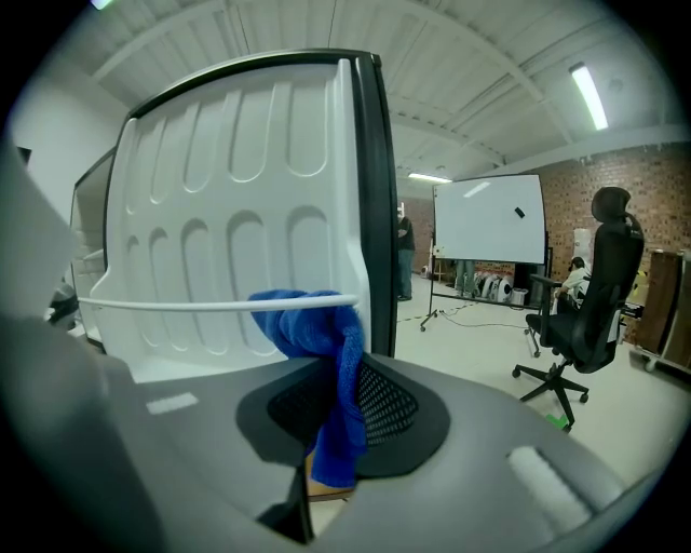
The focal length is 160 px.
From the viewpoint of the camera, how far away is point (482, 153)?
83.80 inches

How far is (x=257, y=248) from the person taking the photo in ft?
0.391

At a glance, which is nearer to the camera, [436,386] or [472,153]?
[436,386]

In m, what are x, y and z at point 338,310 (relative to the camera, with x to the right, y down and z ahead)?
(-0.006, 0.022, 0.096)

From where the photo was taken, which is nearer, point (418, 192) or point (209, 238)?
point (209, 238)

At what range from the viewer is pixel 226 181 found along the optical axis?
10.8 cm

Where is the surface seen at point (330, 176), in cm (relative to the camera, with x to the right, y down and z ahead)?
(-1.3, -7.4, 11.3)

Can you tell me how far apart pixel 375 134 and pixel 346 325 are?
13.7cm

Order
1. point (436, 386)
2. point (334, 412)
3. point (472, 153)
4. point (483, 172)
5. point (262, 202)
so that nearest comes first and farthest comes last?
point (436, 386), point (334, 412), point (262, 202), point (472, 153), point (483, 172)

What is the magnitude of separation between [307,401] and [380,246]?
0.105 m

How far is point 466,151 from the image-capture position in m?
2.218

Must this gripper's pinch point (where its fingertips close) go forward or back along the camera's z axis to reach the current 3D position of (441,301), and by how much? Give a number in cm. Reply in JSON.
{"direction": "forward", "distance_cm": 258.5}

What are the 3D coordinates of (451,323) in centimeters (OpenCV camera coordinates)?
(141.6, 68.8, 197.1)

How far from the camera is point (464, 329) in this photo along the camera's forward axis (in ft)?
5.775

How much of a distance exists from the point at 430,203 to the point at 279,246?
175.76 inches

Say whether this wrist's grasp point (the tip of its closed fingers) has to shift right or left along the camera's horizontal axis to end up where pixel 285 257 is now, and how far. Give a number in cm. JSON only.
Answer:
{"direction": "left", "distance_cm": 4.2}

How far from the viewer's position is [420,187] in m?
3.468

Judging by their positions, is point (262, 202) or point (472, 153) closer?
point (262, 202)

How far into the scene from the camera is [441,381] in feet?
0.203

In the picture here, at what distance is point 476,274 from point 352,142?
3.759 meters

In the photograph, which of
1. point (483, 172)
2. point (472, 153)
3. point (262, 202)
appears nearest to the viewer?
point (262, 202)

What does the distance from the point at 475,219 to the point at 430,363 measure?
152.6cm

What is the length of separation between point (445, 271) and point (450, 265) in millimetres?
197

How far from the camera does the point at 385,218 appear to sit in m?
0.110

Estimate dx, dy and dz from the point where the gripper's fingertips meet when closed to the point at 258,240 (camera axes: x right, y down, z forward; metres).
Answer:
(-0.064, -0.079, 0.012)

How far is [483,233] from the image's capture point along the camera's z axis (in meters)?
1.371

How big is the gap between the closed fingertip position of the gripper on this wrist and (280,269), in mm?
75
